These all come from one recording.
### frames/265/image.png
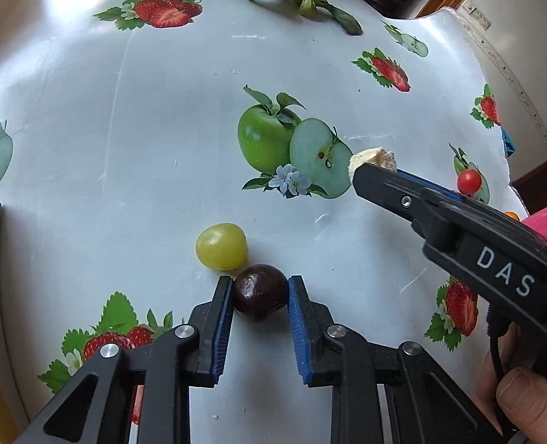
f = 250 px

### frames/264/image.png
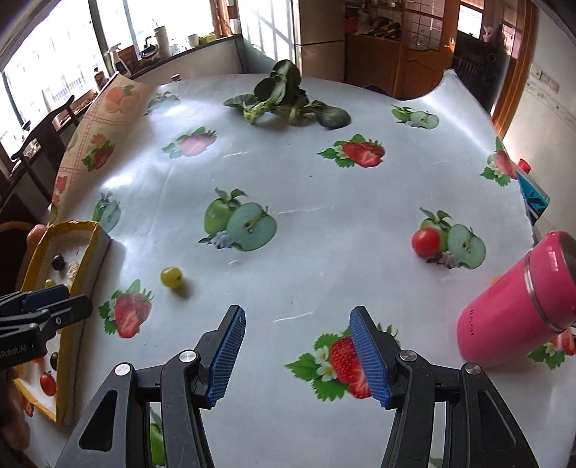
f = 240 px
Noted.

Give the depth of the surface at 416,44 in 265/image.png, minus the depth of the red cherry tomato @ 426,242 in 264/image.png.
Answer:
10.8 cm
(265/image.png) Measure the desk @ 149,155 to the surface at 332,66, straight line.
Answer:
About 18.6 cm
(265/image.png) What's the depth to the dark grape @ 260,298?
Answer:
About 11.1 cm
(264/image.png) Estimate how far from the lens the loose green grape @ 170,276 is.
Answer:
About 22.2 cm
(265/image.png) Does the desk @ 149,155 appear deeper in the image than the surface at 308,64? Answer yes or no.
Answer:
No
